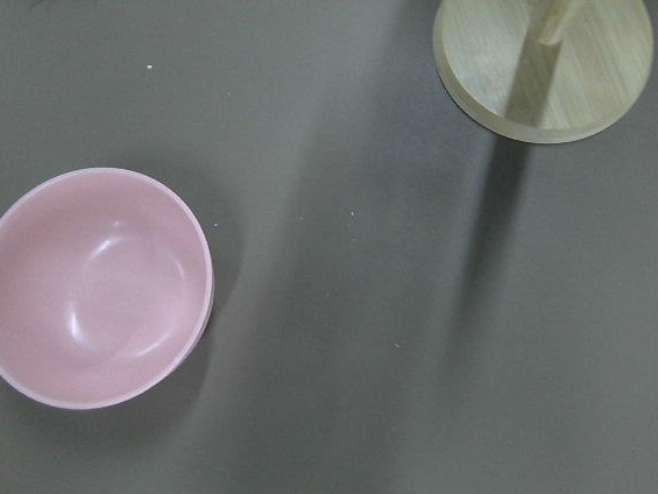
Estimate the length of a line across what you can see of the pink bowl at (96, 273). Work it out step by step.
Real size ~ 13.7 cm
Edges: (95, 169), (95, 407)
Apparent size = 407 - 169 = 238 px
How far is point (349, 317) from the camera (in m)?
0.348
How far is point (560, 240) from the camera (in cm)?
35.5
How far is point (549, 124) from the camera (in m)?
0.367
